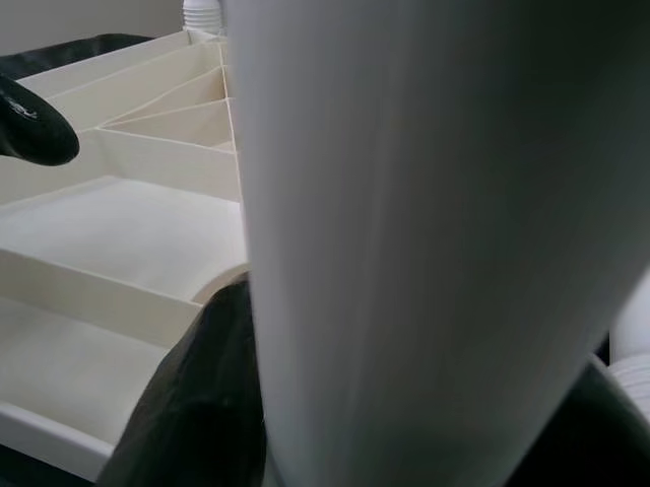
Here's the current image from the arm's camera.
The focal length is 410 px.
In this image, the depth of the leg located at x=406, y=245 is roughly 2 in.
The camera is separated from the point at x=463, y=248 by 2 in.
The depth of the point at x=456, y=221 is 2 in.
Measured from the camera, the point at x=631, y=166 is 2 in away.
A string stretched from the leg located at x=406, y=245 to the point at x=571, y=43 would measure 1 in.
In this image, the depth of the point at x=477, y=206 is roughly 2 in.
